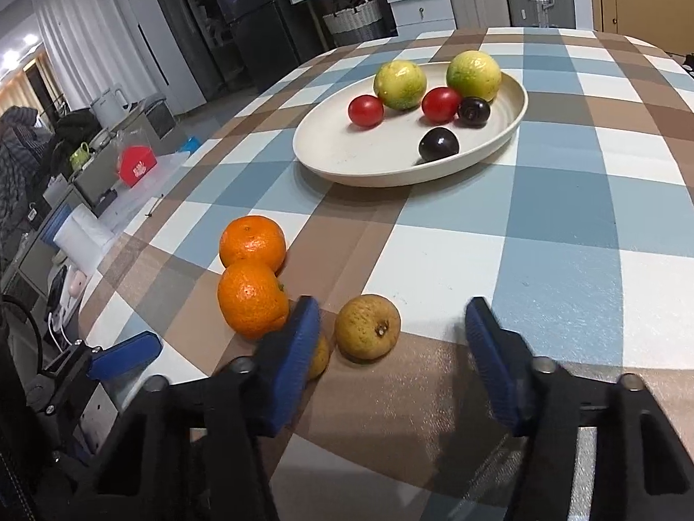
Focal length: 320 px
Prompt: From what you can see on screen, is the brown round fruit at (368, 324) up or down from the dark plum-like fruit at (440, 142)?
[a] up
[b] down
Response: b

Prompt: Tell me whether the brown round fruit at (368, 324) needs to go down or up in the image to reach the cream plate at (380, 156).
[a] down
[b] up
Response: b

Prompt: Is the brown round fruit at (368, 324) less than 0.01 m wide?
[a] Yes
[b] No
Response: b

Prompt: Relative to the brown round fruit at (368, 324), is the dark plum-like fruit at (440, 142) closer to or farther from the camera?
[a] farther
[b] closer
Response: a

